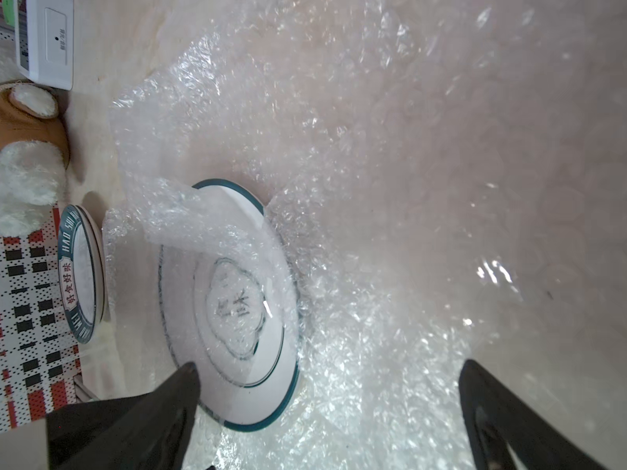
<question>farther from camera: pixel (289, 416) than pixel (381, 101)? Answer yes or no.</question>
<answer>Yes</answer>
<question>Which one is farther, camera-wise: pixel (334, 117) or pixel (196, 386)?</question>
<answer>pixel (334, 117)</answer>
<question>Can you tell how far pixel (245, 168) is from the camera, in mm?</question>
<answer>200</answer>
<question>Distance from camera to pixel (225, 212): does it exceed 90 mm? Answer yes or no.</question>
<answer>Yes</answer>
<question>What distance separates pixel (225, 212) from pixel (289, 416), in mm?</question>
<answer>154</answer>
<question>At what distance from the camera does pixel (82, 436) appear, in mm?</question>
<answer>189</answer>
